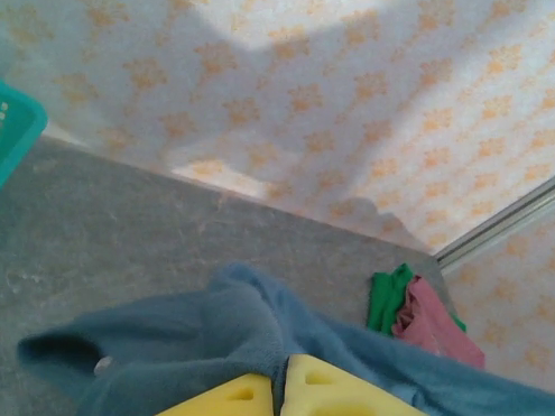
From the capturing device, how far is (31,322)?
0.48m

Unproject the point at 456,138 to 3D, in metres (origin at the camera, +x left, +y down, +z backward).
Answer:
(-0.300, -0.116, -0.742)

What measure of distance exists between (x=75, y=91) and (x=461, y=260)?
85.8 cm

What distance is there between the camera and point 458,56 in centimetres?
61.2

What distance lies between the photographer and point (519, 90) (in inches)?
26.52

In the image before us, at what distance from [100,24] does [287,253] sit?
1.453 feet

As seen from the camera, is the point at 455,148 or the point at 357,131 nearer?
the point at 357,131

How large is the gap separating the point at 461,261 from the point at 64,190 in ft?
2.76

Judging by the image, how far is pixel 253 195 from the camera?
790mm

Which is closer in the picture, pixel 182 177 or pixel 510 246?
pixel 182 177

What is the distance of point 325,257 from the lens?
2.654ft

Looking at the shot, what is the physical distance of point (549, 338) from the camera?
2.659ft

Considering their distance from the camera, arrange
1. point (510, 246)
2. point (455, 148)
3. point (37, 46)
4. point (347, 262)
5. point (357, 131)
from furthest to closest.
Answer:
1. point (510, 246)
2. point (347, 262)
3. point (455, 148)
4. point (357, 131)
5. point (37, 46)

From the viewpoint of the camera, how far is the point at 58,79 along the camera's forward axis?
562mm

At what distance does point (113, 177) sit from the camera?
651 mm

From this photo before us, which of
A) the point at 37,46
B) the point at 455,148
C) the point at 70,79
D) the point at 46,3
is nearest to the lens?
the point at 46,3

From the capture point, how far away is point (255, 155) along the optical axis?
2.343 feet

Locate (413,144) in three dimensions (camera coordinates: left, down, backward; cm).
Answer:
(-22.7, -10.7, -74.2)

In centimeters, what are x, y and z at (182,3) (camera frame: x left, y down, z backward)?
(10.9, -23.4, -50.8)

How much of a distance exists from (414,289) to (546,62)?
40.9cm

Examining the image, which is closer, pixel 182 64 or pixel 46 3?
pixel 46 3

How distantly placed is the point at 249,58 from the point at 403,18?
19.9 cm

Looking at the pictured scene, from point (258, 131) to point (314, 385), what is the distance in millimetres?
618
